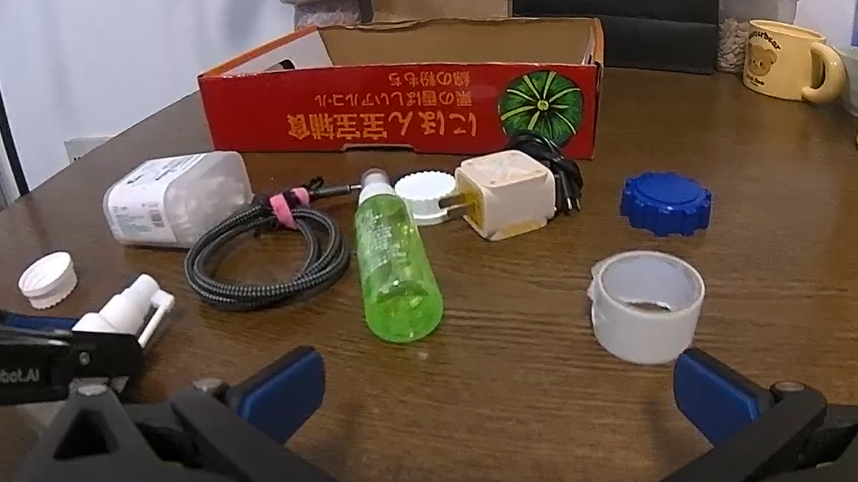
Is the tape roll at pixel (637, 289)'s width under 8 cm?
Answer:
yes
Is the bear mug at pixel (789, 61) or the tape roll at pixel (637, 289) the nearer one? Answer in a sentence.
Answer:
The tape roll is nearer the lens.
